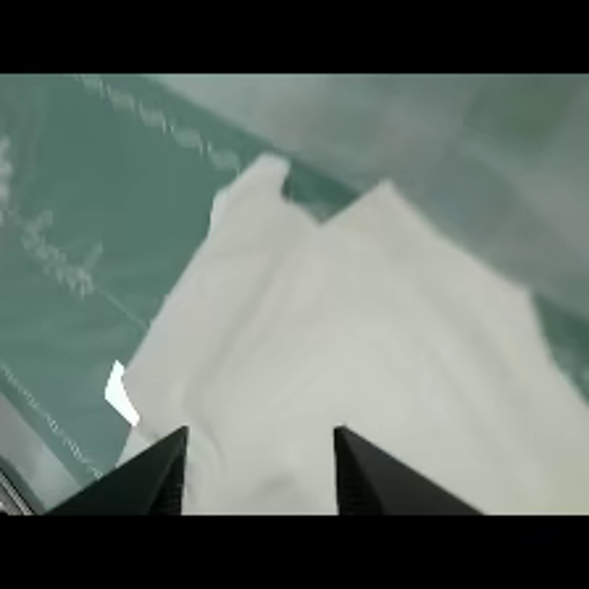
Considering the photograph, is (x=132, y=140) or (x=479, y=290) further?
(x=132, y=140)

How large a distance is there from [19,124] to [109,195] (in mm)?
132

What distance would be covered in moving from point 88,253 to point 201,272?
0.115 m

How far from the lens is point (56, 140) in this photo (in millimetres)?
467

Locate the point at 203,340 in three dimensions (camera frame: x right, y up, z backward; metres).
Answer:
(-0.033, -0.008, -0.384)

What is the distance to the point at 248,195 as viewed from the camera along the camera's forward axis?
35.6 centimetres

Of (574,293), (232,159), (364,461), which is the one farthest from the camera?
(232,159)

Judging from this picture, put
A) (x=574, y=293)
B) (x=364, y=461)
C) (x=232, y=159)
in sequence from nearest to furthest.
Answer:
(x=364, y=461)
(x=574, y=293)
(x=232, y=159)

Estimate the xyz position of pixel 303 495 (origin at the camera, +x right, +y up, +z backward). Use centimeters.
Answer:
(2.7, -9.6, -34.4)

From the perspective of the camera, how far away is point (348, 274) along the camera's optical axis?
1.055 feet

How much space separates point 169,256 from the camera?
0.398m

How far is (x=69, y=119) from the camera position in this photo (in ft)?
1.495

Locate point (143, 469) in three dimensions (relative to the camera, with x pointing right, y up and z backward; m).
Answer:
(-0.029, -0.037, -0.155)

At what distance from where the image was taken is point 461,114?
274 mm

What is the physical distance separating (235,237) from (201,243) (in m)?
0.028

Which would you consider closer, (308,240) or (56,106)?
(308,240)

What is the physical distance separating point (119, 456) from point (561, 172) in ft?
1.097

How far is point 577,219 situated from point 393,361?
0.105 metres

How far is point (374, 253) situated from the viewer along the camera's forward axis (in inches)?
12.31

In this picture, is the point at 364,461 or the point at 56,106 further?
the point at 56,106

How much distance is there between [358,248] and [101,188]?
8.40 inches

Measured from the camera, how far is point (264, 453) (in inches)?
14.16

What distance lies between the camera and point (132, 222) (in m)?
0.419
